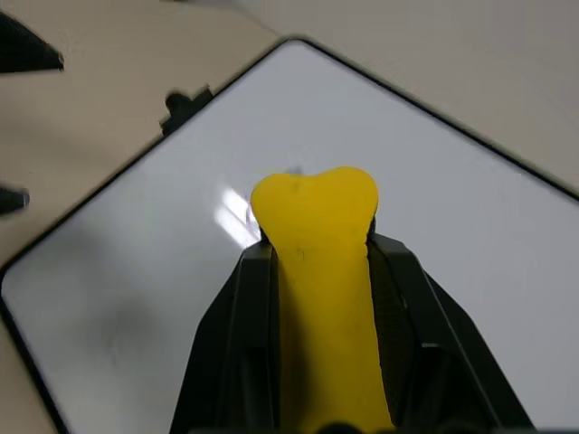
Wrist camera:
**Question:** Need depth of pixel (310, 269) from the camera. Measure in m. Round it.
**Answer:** Roughly 0.09m.

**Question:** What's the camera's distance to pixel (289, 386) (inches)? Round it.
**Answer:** About 3in.

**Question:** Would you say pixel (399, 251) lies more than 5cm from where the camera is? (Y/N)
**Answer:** Y

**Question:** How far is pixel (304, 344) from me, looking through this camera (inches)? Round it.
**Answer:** Close to 3in.

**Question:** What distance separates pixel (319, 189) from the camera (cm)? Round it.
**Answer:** Somewhere near 10cm.

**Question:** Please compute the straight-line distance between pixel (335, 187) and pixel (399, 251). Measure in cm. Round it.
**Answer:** Around 3cm, point to point.

